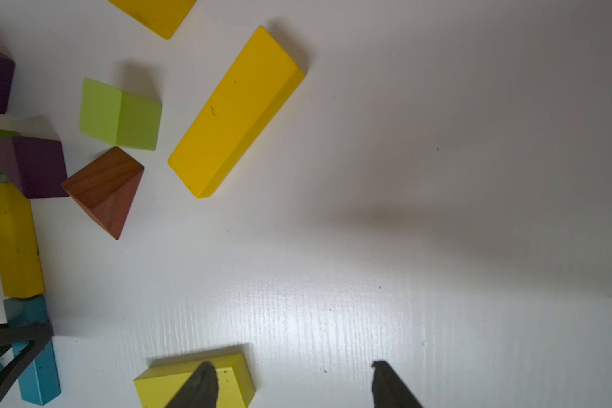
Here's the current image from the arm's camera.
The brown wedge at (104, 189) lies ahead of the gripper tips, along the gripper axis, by 103 mm.
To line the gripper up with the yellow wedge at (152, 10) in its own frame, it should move 78 mm left and 120 mm up.
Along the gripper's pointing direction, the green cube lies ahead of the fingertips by 102 mm.
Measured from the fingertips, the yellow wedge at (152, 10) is 187 mm away.
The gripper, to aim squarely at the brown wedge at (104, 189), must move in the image up.
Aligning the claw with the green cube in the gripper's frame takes 98 mm left and 72 mm up.
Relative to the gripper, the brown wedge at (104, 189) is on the left.
